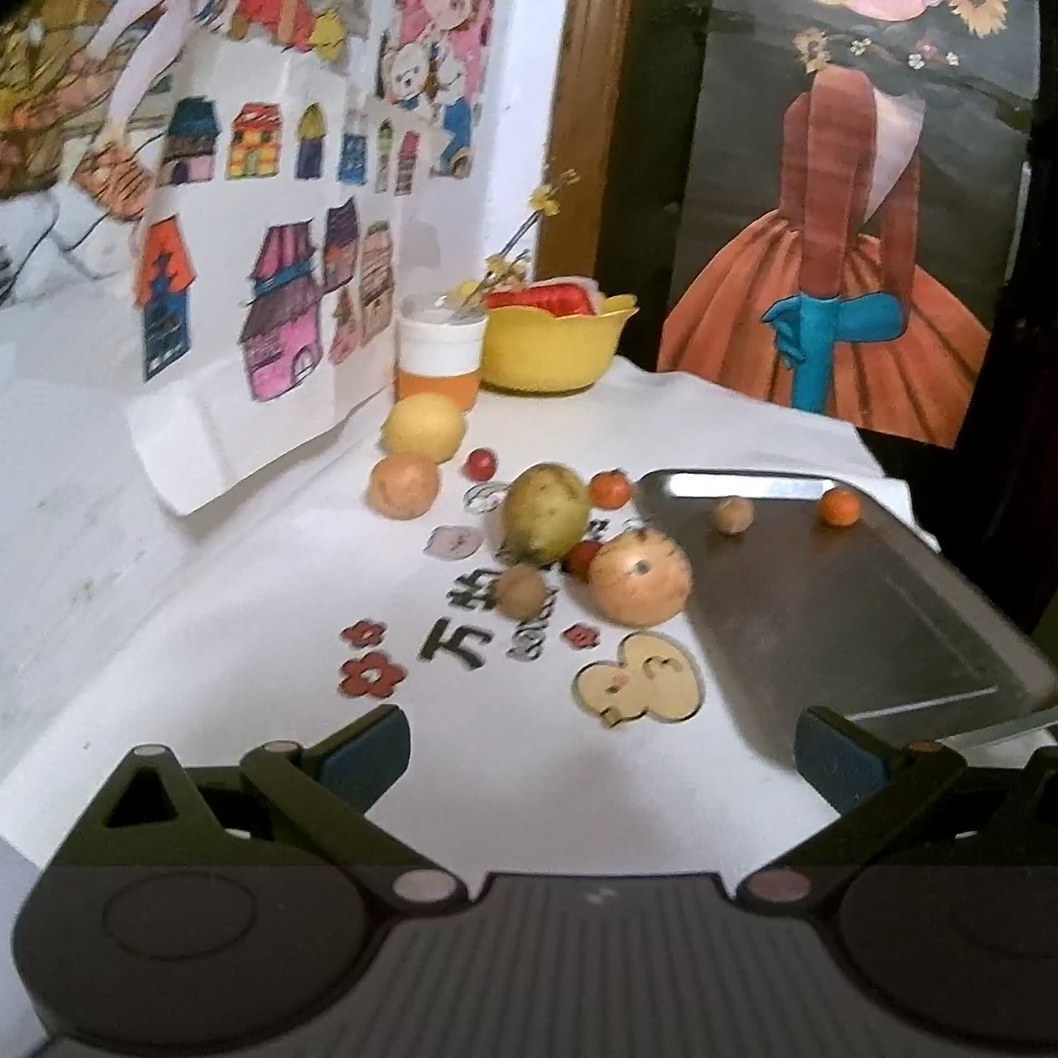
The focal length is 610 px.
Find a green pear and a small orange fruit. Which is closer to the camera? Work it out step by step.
Green pear: at (546, 511), depth: about 33.2 cm
Small orange fruit: at (839, 507), depth: about 44.0 cm
Comparison: 33.2 < 44.0
Closer to the camera: green pear
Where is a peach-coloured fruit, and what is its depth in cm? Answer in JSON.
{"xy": [642, 576], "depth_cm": 29.9}
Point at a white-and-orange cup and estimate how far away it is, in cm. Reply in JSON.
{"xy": [440, 348], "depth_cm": 49.7}
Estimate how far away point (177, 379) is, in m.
0.250
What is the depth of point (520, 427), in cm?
54.7
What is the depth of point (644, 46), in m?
0.687
